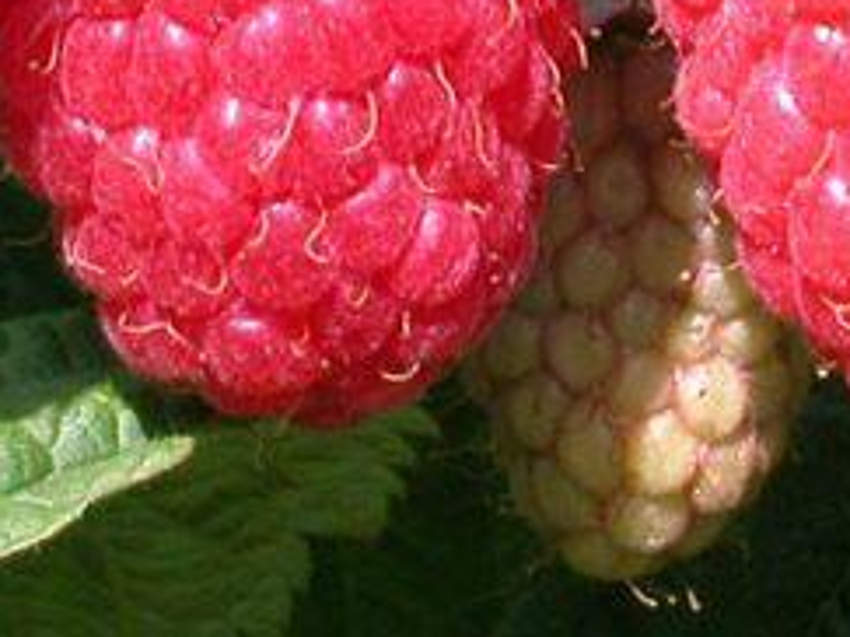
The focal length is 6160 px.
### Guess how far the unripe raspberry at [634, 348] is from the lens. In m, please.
about 0.222 m

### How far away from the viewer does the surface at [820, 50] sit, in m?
about 0.206 m

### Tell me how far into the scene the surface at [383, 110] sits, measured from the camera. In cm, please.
about 20.7 cm

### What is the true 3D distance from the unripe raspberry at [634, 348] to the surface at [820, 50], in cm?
about 2.0 cm

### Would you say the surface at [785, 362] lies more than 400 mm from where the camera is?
no

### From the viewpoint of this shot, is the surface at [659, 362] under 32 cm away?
yes

